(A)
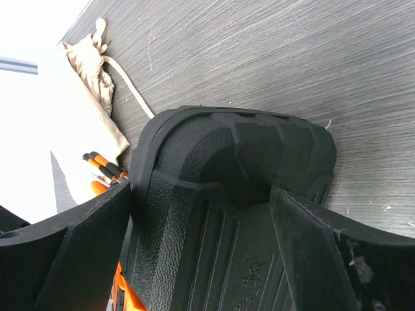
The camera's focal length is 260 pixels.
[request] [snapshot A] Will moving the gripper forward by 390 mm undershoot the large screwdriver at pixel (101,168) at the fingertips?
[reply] no
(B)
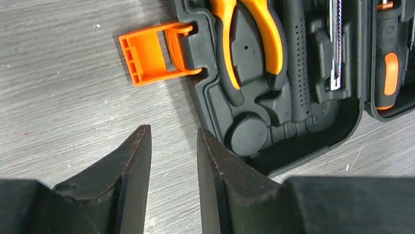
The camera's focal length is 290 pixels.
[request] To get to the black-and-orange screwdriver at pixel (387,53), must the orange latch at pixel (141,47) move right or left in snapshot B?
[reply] right
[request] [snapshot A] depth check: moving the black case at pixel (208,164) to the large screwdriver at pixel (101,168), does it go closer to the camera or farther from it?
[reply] farther
